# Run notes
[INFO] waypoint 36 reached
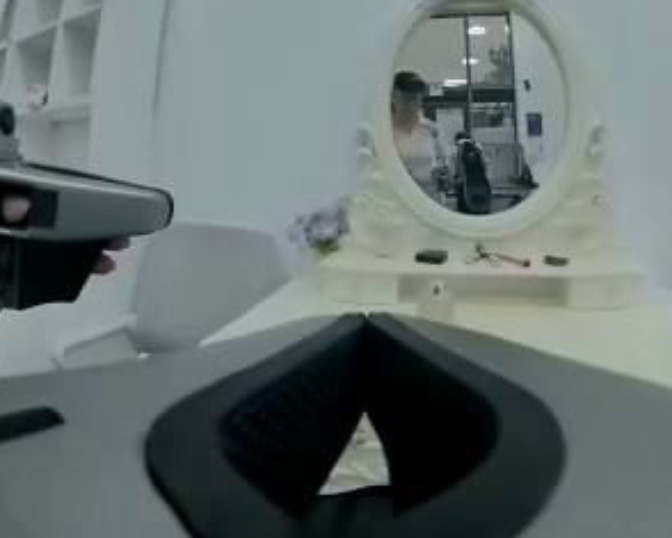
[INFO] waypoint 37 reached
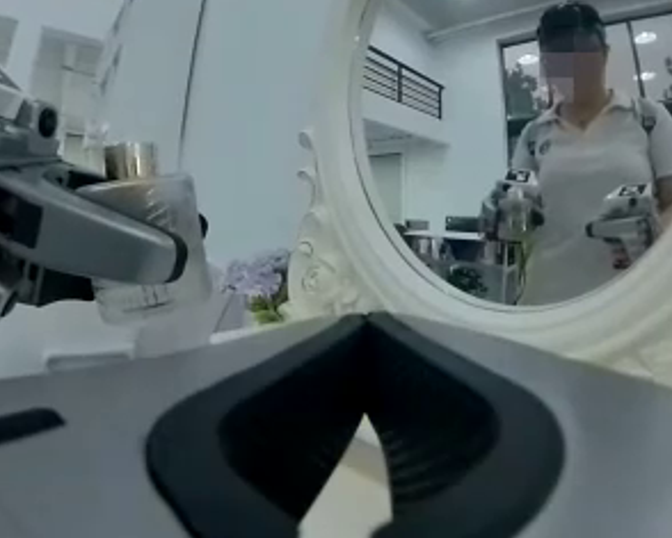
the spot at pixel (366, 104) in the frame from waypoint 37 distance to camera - 18.3 in
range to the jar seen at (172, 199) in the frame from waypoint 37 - 6.4 in
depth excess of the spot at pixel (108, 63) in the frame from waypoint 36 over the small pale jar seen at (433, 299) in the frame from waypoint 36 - 8.0 in
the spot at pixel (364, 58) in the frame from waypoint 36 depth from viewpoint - 31.3 in
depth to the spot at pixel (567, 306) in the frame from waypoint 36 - 27.2 in
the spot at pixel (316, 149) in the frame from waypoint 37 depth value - 19.3 in
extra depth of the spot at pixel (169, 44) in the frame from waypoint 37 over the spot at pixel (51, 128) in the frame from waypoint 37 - 31.8 in
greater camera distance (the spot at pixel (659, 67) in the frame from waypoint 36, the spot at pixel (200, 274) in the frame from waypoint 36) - The spot at pixel (200, 274) in the frame from waypoint 36
